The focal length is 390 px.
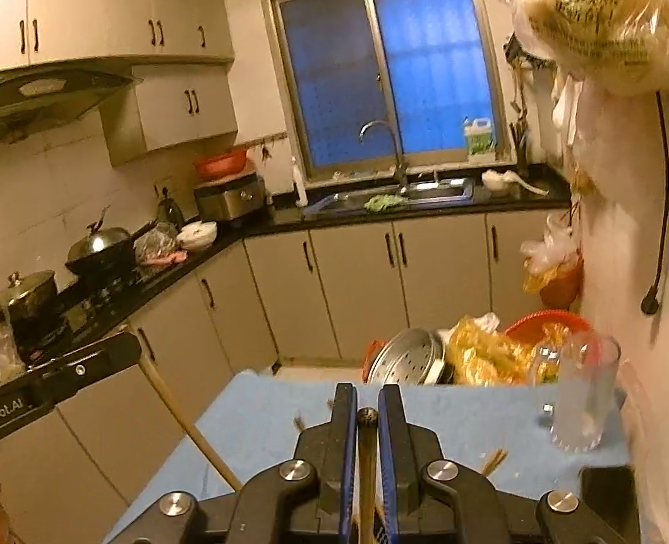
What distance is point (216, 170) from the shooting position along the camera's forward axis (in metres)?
1.980

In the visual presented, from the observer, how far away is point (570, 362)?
14.97 inches

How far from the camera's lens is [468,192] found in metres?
1.512

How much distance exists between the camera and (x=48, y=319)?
3.469 feet

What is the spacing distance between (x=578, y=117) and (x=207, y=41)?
1.917 meters

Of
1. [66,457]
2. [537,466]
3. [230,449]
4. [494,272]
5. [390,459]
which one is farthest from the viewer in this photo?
[494,272]

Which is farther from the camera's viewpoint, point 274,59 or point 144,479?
point 274,59

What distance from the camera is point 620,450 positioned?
37.6 cm

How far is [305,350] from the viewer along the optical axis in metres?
1.944

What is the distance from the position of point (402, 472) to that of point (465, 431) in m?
0.494

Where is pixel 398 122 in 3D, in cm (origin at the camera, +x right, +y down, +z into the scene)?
(33.2, -80.8, 196.9)

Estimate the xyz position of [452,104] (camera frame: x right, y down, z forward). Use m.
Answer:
(0.597, -0.884, 1.832)

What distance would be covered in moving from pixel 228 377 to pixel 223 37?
71.45 inches

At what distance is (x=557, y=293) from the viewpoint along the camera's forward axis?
1154mm

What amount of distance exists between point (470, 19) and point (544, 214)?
1.150 metres

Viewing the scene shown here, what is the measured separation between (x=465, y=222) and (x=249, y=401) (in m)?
1.052

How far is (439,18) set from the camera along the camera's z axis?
165.5cm

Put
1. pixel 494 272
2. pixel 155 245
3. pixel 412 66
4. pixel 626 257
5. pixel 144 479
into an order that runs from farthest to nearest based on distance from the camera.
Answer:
1. pixel 412 66
2. pixel 155 245
3. pixel 494 272
4. pixel 144 479
5. pixel 626 257

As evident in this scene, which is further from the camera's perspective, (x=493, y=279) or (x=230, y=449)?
(x=493, y=279)

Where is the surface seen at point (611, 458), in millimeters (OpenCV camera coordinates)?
(362, 242, 371)

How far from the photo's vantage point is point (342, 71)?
1944mm

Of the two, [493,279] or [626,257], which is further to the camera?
[493,279]

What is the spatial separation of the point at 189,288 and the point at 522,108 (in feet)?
5.267
